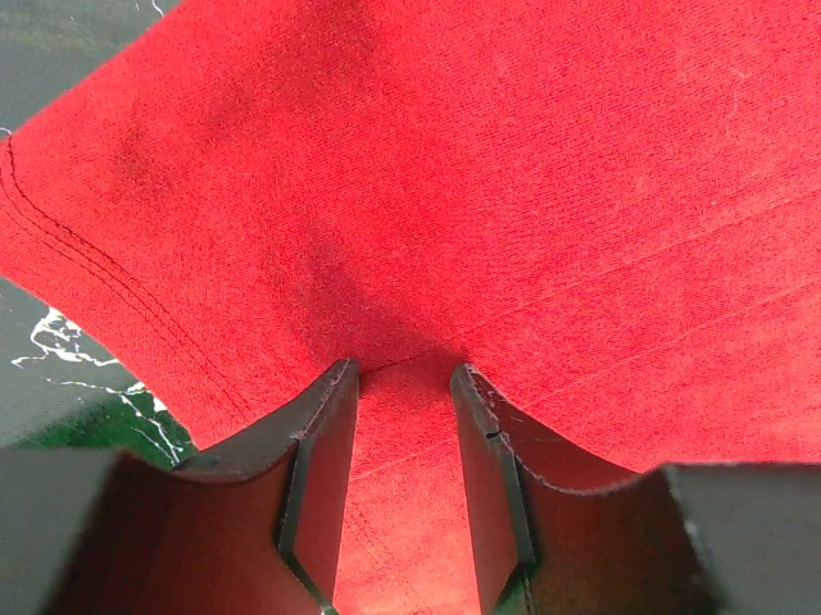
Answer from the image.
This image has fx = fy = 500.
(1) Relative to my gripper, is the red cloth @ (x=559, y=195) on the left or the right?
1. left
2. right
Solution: 2
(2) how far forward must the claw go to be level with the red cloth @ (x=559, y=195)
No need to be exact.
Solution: 21 millimetres
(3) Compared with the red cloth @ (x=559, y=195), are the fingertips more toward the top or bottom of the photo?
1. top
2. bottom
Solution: 2
